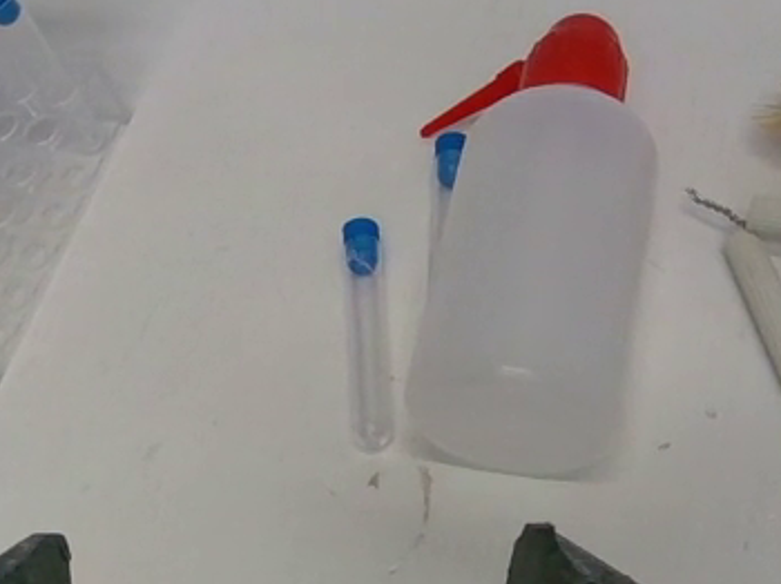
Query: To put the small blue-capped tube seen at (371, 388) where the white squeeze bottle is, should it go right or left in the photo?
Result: right
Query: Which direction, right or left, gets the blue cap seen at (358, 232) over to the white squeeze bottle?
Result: right
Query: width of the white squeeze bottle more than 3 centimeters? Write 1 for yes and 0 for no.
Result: 1
